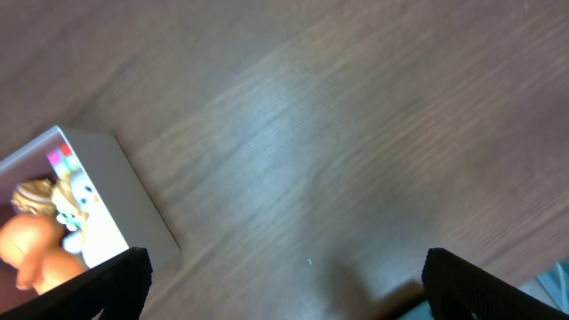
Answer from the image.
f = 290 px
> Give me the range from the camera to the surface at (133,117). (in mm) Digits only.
405
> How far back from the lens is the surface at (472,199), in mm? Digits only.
359
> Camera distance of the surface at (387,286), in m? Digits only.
0.368
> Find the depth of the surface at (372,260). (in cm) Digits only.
37.0
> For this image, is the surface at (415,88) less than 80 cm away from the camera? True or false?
true
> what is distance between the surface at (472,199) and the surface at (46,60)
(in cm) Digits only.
62.0
